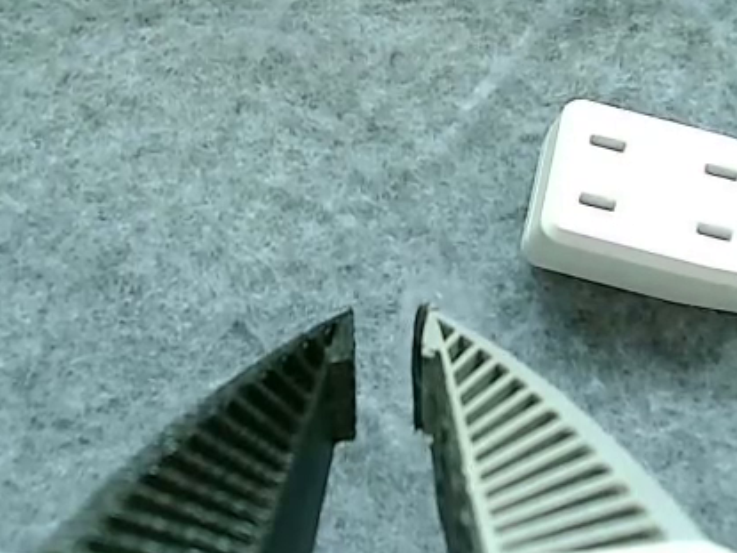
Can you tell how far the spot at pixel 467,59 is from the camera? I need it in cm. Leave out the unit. 16.8
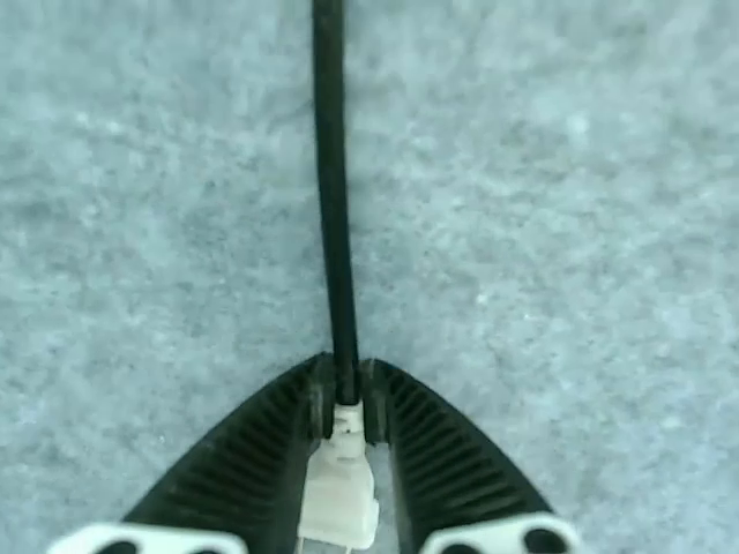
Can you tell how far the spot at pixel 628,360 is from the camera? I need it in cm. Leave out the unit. 11.8
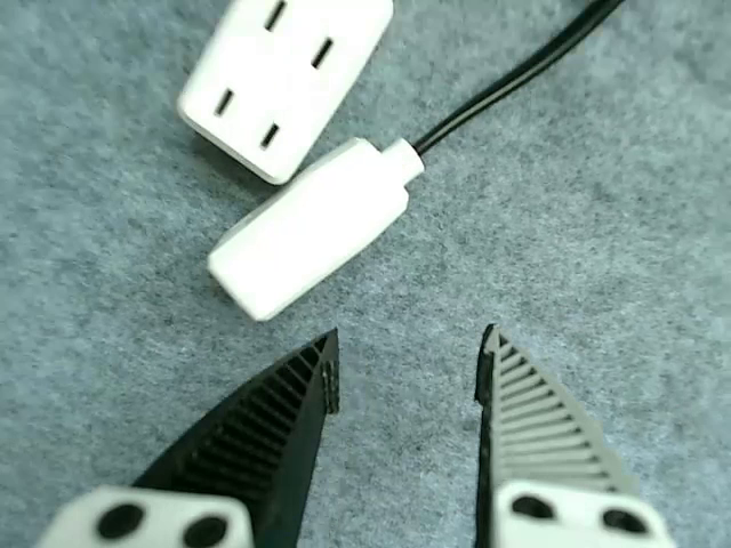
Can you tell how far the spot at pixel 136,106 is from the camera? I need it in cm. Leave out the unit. 13.5
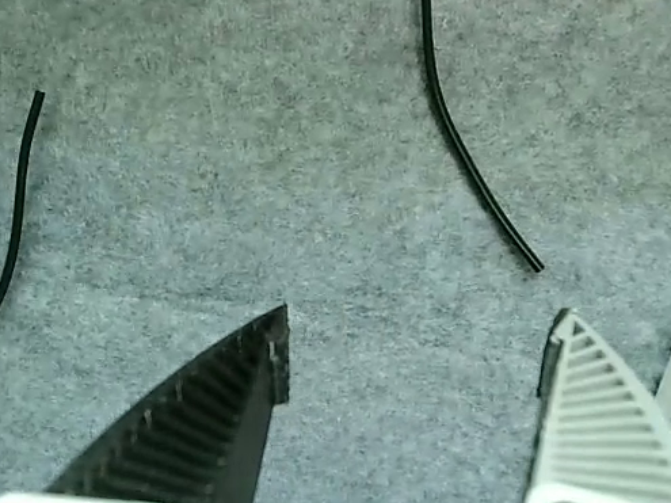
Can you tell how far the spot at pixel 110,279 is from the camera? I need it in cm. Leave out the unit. 24.1
